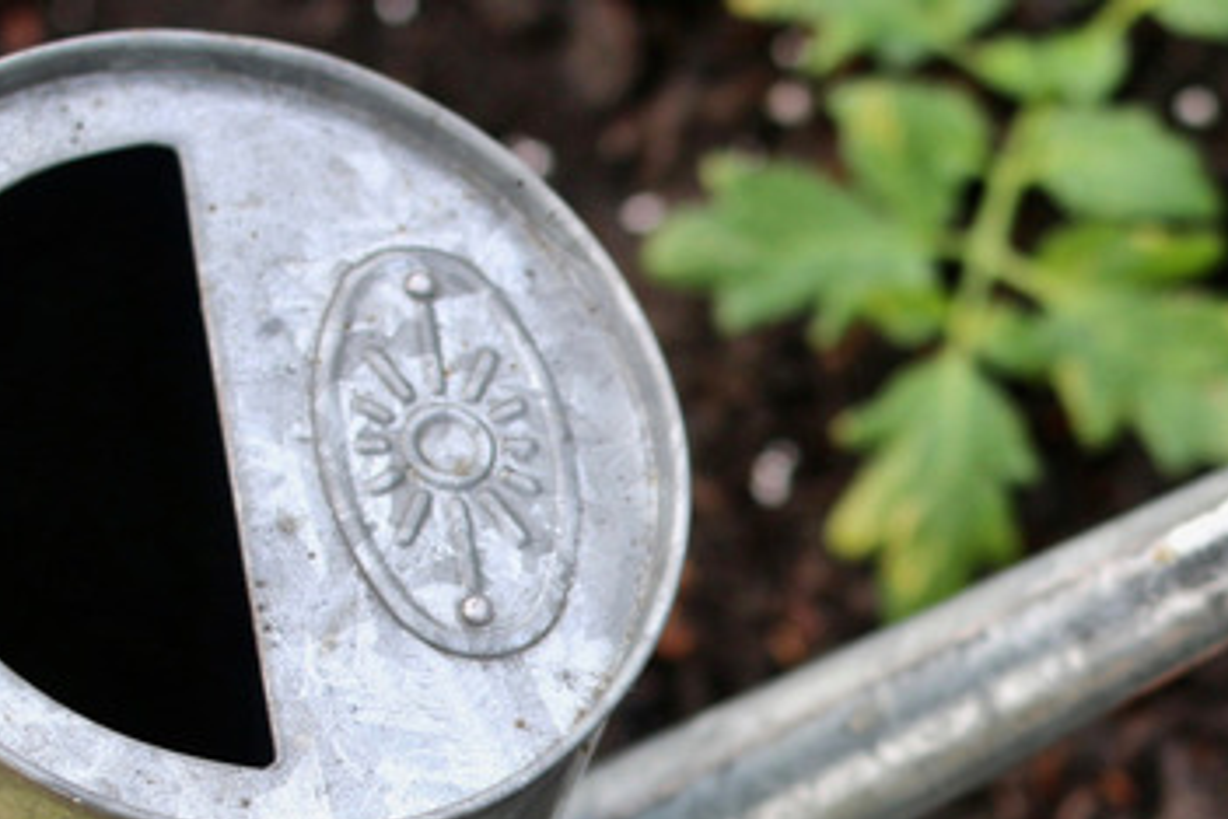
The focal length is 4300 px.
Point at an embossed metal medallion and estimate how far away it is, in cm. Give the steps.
Pixel: (446, 453)
Edge pixels: (390, 250), (502, 652)
Apparent size = √((502 - 390)² + (652 - 250)²) = 417 px
Actual size ≈ 6.0 cm
Distance from the camera = focal length × actual size / apparent size = 4300 × 6.0 / 417 = 61.9 cm
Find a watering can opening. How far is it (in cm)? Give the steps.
Pixel: (82, 456)
Edge pixels: (19, 183), (152, 743)
Apparent size = √((152 - 19)² + (743 - 183)²) = 576 px
Actual size ≈ 8.8 cm
Distance from the camera = focal length × actual size / apparent size = 4300 × 8.8 / 576 = 65.7 cm
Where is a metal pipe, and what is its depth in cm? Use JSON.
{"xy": [953, 705], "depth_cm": 67.7}
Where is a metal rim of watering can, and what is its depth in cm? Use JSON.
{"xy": [267, 474], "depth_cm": 60.3}
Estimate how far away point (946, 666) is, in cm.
67.5
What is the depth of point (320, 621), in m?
0.600
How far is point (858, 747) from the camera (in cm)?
68.3
